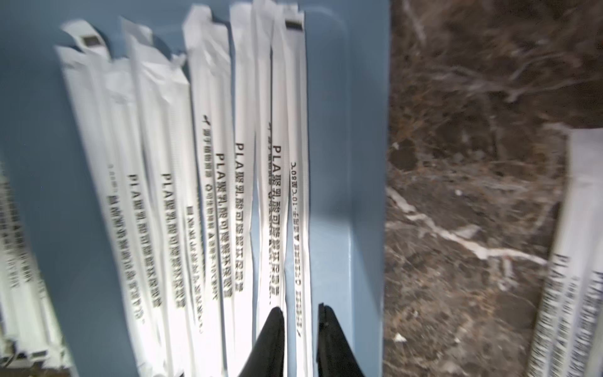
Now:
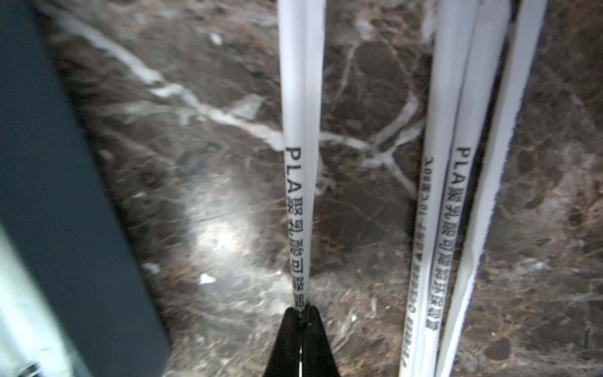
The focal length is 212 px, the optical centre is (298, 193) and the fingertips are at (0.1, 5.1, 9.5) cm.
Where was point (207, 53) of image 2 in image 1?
[450, 199]
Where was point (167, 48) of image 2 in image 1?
[424, 194]
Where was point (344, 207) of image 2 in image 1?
[521, 300]
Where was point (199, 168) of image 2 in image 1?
[421, 263]
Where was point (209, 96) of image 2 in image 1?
[442, 222]
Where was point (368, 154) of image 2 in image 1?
[546, 268]
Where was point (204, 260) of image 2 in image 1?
[402, 324]
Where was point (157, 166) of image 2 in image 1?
[393, 259]
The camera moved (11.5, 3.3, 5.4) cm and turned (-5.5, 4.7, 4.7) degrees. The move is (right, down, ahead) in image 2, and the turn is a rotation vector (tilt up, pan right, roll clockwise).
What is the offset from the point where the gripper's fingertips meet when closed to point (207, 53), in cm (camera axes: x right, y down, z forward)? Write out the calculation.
Match in image 1: (450, 199)
Lens distortion: small
With the camera's turn undone = (450, 199) rotated by (5.5, -4.7, -4.7) degrees = (425, 168)
Shift in x = 425 - 207 = 218 px
Pixels from centre = 425 - 298 = 127 px
Depth = (focal length × move right - pixels from centre × move ahead) / shift = (212 × 11.5 - 127 × 5.4) / 218 = (2438 - 685.8) / 218 = 1752.2 / 218 = 8.0 cm
Right of the camera ≈ -3.4 cm
Down from the camera ≈ -4.9 cm
Offset = (right, down, depth) - fingertips = (-3.4, -4.9, 8.0) - (0.1, 5.1, 9.5) = (-3.5, -10.0, -1.5) cm
Between the fingers? no
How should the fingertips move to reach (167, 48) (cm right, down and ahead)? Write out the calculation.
Match in image 1: (424, 194)
Lens distortion: small
With the camera's turn undone = (424, 194) rotated by (5.5, -4.7, -4.7) degrees = (401, 165)
Shift in x = 401 - 167 = 234 px
Pixels from centre = 401 - 298 = 103 px
Depth = (focal length × move right - pixels from centre × move ahead) / shift = (212 × 11.5 - 103 × 5.4) / 234 = (2438 - 556.2) / 234 = 1881.8 / 234 = 8.0 cm
Right of the camera ≈ -5.0 cm
Down from the camera ≈ -5.1 cm
Offset = (right, down, depth) - fingertips = (-5.0, -5.1, 8.0) - (0.1, 5.1, 9.5) = (-5.1, -10.2, -1.5) cm
Between the fingers? no
